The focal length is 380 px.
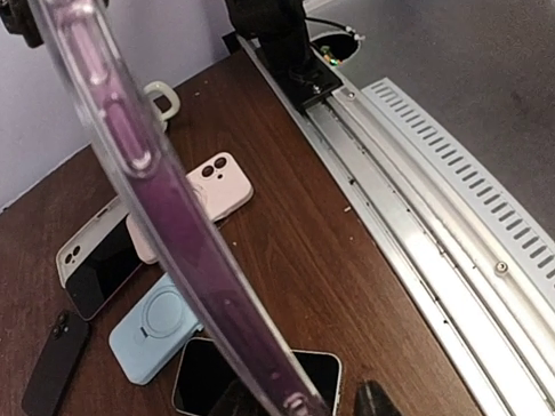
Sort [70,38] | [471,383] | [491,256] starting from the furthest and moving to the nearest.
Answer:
[491,256]
[471,383]
[70,38]

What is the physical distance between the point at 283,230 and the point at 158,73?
1.503 ft

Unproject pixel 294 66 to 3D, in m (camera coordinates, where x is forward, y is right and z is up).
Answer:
(0.502, 0.021, 0.192)

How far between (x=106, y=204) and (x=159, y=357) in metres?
0.27

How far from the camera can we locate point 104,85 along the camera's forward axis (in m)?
0.05

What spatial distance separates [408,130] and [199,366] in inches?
12.38

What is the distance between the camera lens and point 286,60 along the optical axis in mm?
495

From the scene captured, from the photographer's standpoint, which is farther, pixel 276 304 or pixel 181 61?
pixel 181 61

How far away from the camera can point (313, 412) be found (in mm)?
73

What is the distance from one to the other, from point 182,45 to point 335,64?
1.012 feet

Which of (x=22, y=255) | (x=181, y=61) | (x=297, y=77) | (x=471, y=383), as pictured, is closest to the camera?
(x=471, y=383)

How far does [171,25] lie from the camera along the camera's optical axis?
0.61 metres

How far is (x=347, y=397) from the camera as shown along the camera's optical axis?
266 mm

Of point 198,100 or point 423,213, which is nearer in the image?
point 423,213

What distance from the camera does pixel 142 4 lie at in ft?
1.87

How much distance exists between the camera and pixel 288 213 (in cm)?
39.0

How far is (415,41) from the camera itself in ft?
1.55

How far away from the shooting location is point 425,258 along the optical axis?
0.31m

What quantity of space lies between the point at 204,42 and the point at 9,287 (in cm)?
54.7

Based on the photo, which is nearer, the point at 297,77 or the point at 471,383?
the point at 471,383

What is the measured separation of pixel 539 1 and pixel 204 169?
1.816 ft

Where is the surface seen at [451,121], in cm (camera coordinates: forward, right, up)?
(37.3, 18.5, 9.2)

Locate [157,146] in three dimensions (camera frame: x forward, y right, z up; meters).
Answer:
(0.053, -0.017, 0.009)
